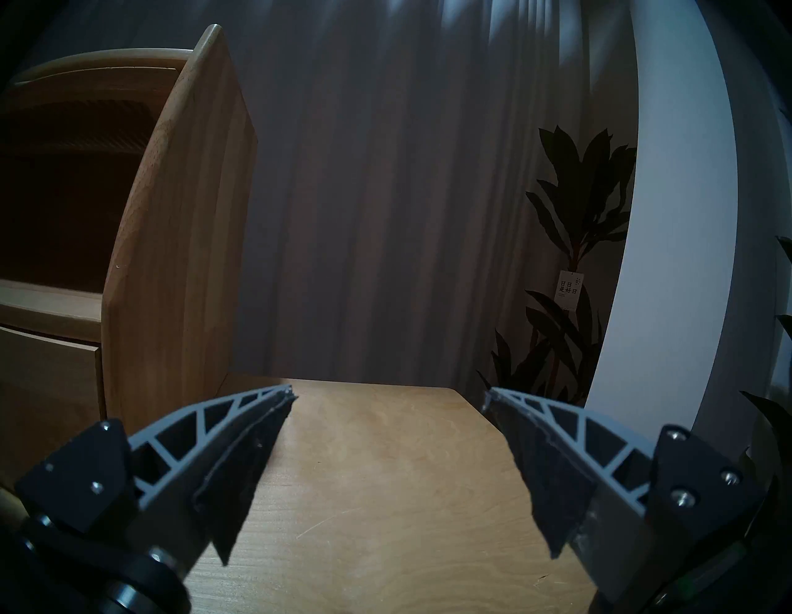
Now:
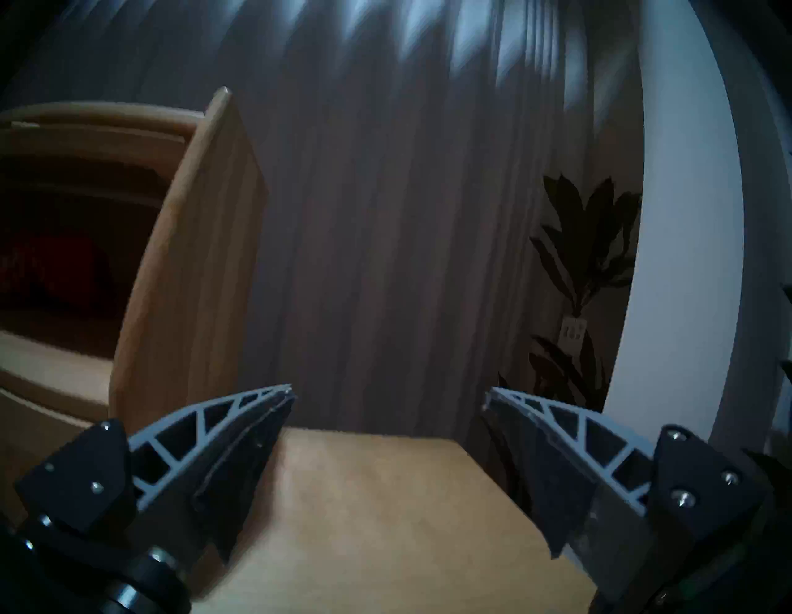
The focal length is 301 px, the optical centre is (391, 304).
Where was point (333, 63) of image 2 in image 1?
[320, 18]
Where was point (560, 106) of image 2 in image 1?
[555, 59]
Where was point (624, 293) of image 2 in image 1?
[619, 251]
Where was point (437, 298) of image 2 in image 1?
[433, 255]
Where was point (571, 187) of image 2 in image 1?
[567, 139]
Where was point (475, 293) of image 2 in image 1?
[471, 250]
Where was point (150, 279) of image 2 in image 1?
[141, 198]
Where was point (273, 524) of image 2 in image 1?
[276, 462]
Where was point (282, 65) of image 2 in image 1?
[267, 22]
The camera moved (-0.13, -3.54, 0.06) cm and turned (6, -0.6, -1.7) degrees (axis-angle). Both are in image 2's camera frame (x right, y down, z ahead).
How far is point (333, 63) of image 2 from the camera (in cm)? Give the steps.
Same point in image 1: (320, 18)
Lens distortion: too large to triangulate
Depth by eye ≈ 105.3 cm
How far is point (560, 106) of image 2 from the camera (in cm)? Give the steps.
Same point in image 1: (555, 59)
Lens distortion: too large to triangulate
Depth by eye ≈ 130.2 cm
